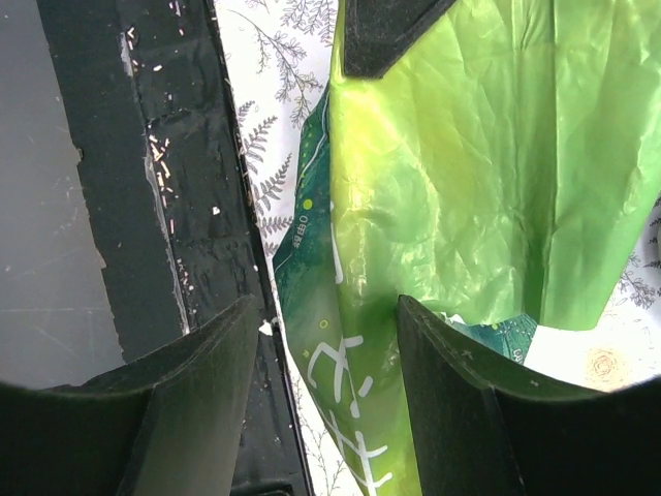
Q1. The surface at (345, 75) — depth?
(A) 6.4 cm (B) 1.4 cm (C) 13.4 cm (D) 3.0 cm
A1. C

Q2. How far does the camera sit from the surface at (489, 75)?
(A) 12.9 cm (B) 27.4 cm
A2. A

Q3. Please identify which of the surface at (372, 149) and the surface at (9, 318) is nearest the camera.
(A) the surface at (9, 318) (B) the surface at (372, 149)
A3. B

